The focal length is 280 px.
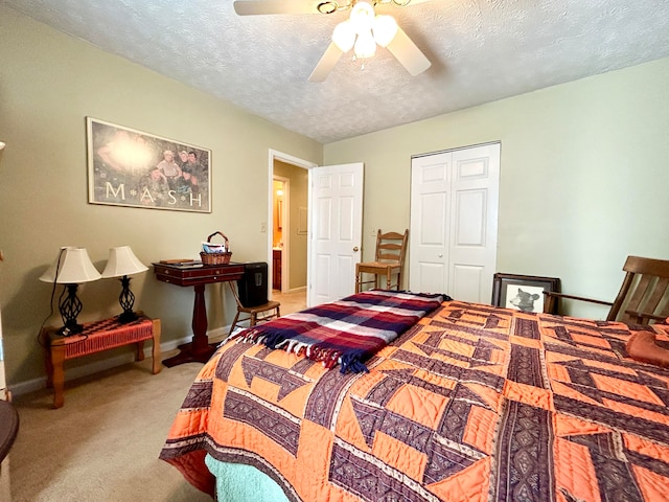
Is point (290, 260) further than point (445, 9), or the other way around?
point (290, 260)

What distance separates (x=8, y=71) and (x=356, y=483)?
2.93 metres

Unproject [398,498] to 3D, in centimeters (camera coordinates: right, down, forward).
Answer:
(15, 56, 64)

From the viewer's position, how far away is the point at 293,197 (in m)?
5.35

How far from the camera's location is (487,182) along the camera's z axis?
2949 millimetres

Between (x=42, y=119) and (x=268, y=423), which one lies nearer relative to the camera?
(x=268, y=423)

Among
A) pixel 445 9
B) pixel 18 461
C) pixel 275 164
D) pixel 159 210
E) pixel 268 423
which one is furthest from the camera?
pixel 275 164

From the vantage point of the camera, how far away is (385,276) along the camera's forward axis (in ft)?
12.0

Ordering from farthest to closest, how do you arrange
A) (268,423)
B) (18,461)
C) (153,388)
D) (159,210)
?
(159,210), (153,388), (18,461), (268,423)

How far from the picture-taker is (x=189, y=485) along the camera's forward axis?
49.4 inches

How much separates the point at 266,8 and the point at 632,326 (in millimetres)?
2445

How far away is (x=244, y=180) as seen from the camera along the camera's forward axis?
316 centimetres

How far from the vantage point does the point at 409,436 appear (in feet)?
2.23

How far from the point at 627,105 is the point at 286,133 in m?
3.28

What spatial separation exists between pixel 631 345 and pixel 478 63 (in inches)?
84.6

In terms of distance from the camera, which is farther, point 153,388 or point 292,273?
point 292,273

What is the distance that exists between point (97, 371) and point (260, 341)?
1998 mm

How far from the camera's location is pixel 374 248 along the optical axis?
377 cm

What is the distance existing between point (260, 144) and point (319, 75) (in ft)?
5.13

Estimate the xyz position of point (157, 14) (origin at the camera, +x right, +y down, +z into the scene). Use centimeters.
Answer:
(-110, -147, 175)

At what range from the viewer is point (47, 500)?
1.16 metres

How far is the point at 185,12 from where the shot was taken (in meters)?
1.72

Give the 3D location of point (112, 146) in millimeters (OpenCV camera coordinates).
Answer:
(-1734, -812, 2197)
